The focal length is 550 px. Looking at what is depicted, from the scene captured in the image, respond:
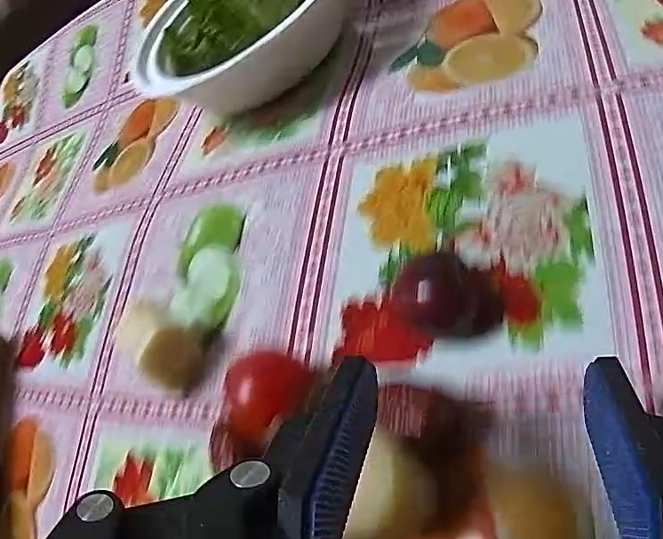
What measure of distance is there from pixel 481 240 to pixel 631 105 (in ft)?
0.267

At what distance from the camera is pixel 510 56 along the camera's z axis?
231 millimetres

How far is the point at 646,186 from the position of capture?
0.534ft

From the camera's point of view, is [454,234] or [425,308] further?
[454,234]

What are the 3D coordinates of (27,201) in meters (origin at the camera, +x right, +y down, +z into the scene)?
(-0.273, -0.052, 0.428)

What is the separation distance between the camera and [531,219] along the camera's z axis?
7.12 inches

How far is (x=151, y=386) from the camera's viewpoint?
0.236 metres

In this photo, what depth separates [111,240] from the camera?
1.034 feet

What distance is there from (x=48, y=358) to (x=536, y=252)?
27.4 cm

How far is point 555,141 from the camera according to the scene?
0.192 meters

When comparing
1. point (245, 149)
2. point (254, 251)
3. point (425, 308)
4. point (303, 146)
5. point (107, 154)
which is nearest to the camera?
point (425, 308)

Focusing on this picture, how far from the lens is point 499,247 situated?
182 mm

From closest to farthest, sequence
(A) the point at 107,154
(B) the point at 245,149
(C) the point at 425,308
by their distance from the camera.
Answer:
(C) the point at 425,308
(B) the point at 245,149
(A) the point at 107,154

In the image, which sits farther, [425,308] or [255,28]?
[255,28]

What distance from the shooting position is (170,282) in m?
0.265

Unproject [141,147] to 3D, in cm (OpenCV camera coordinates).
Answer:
(-13.6, -8.0, 36.0)

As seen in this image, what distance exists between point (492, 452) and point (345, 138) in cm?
16.0

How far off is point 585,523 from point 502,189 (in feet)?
0.398

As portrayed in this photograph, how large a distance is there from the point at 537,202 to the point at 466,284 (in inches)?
1.86

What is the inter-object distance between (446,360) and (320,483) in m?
0.096

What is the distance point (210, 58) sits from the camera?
28.4cm

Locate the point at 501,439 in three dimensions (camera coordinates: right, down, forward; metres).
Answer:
(0.047, 0.050, 0.149)

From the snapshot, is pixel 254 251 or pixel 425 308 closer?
pixel 425 308
